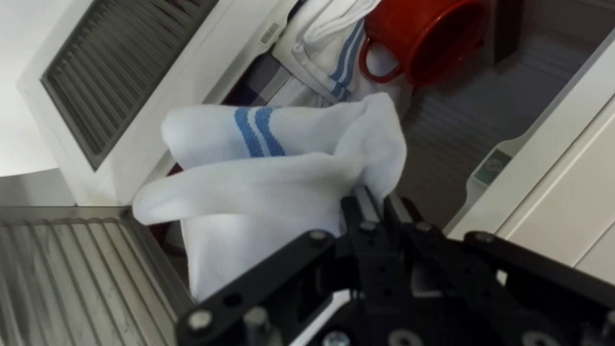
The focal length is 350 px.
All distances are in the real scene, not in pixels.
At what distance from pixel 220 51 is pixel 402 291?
27.2cm

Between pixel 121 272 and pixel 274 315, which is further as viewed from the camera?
pixel 121 272

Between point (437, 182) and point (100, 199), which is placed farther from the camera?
point (437, 182)

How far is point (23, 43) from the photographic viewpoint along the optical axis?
44.0 cm

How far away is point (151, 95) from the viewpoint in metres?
0.33

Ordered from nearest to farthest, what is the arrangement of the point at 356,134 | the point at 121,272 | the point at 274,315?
the point at 274,315
the point at 356,134
the point at 121,272

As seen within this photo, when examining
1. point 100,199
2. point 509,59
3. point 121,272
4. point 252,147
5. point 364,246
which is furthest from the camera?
point 509,59

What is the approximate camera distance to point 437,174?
50.6 cm

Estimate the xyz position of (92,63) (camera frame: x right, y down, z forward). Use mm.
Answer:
(-245, -126, 400)

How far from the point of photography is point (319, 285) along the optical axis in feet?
0.40

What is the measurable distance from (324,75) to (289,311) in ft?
0.94

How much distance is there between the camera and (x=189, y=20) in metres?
0.34

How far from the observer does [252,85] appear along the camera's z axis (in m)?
0.34

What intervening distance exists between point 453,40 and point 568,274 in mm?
297

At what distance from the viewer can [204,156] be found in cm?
19.7

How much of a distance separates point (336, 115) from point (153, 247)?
0.22m

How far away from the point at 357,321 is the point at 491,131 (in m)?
0.47

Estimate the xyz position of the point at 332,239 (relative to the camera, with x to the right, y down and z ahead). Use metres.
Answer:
(0.008, 0.022, 0.119)

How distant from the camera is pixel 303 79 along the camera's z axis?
0.35 metres

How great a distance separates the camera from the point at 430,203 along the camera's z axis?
50.3 cm

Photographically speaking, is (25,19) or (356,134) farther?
(25,19)

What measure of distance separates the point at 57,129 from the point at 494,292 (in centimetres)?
45.5

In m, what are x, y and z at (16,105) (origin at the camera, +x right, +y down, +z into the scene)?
(-0.390, -0.091, 0.471)
